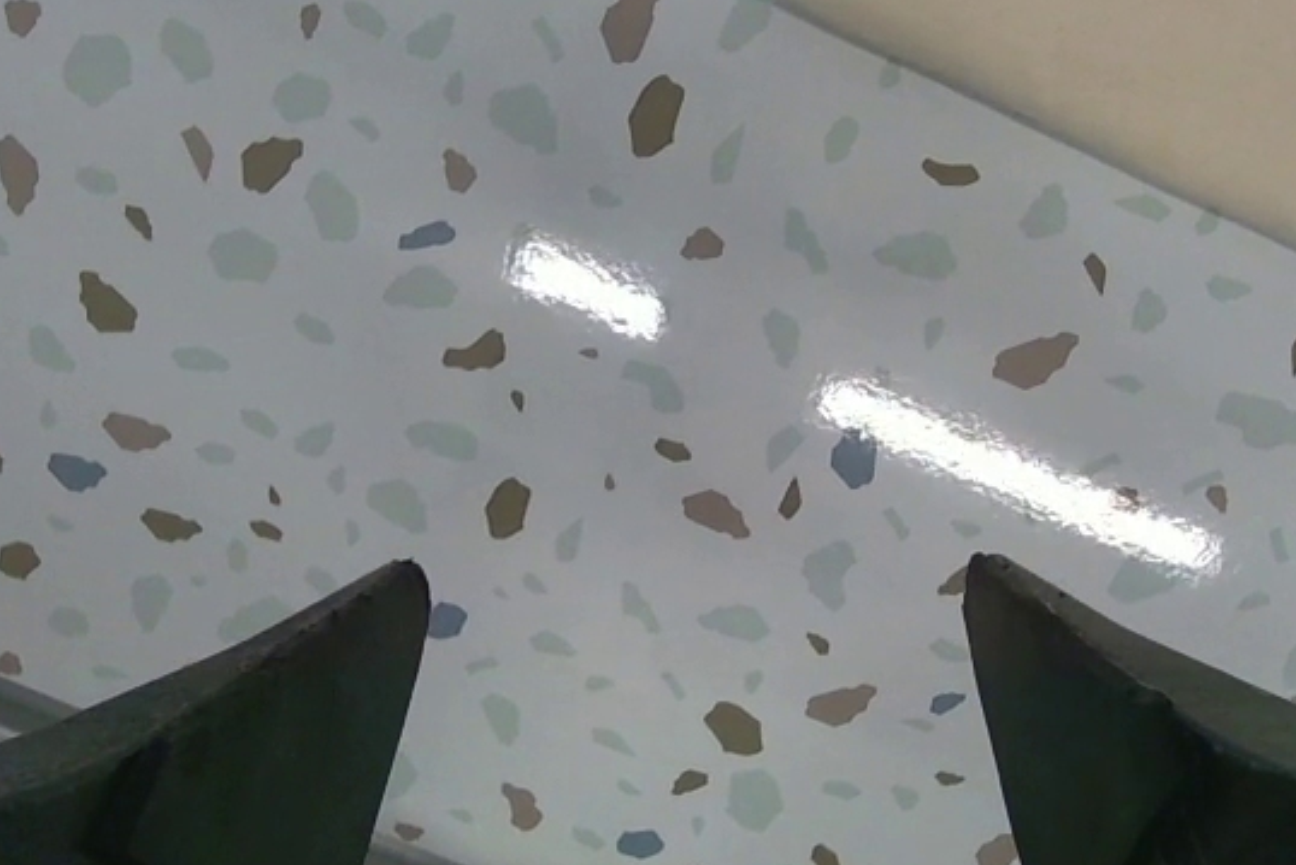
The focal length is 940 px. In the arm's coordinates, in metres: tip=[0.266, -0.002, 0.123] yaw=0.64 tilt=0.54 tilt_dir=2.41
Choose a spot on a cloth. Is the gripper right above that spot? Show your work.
Cloth: at (1253, 18)
Spot straight below the gripper: (761, 381)
Offset right in the image ~ 0.113 m
Offset up in the image ~ 0.092 m
Image right, in the arm's axes = (cos(yaw), sin(yaw)) = (cos(0.64), sin(0.64)) = (0.802, 0.597)
Image up, in the arm's axes = (-sin(yaw), cos(yaw)) = (-0.597, 0.802)
Move = offset right * image right + offset up * image up = 0.113 * (0.802, 0.597) + 0.092 * (-0.597, 0.802) = (0.036, 0.141) m
Target = tip + move = (0.266, -0.002) + (0.036, 0.141) = (0.302, 0.139) m
Length of the move = sqrt(0.036**2 + 0.141**2) = 0.146 m
Lined up (within 0.02 m)? 0.146 >= 0.02, so no
